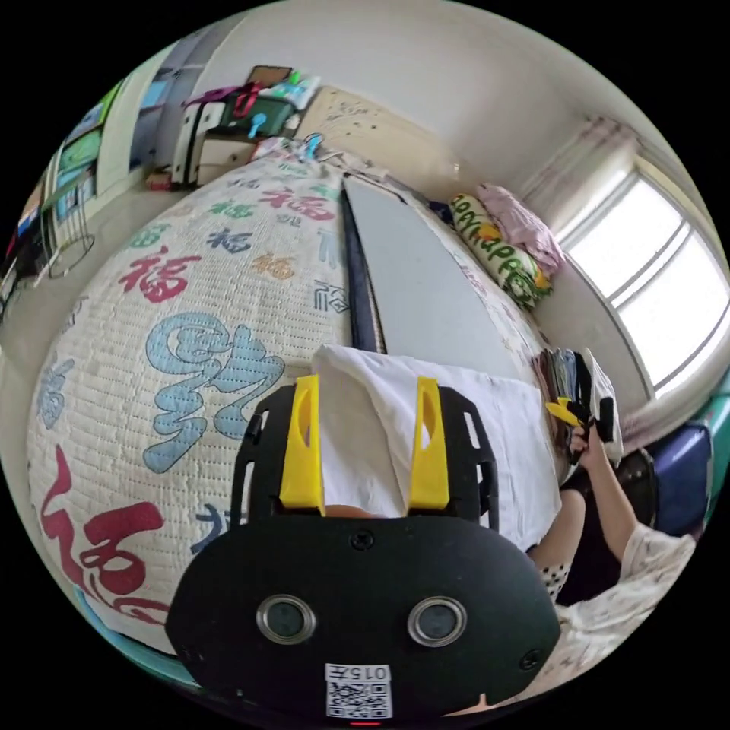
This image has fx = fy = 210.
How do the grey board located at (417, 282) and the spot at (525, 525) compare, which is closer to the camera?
The spot at (525, 525), I think.
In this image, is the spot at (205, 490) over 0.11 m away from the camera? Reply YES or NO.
YES
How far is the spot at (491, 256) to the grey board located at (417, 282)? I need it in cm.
Roughly 199.7 cm.
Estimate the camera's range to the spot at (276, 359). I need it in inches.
16.9 in or so.
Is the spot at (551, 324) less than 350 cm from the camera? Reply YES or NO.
YES
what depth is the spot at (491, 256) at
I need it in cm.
It's 205.6 cm away.
